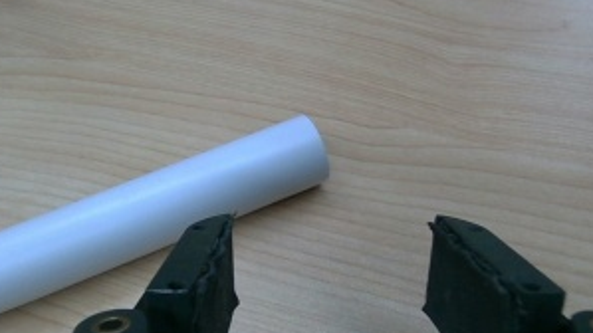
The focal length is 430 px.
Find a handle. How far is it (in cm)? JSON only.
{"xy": [102, 224], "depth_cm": 14.0}
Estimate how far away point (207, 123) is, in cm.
18.6
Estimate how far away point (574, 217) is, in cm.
15.2
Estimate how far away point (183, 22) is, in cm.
22.7
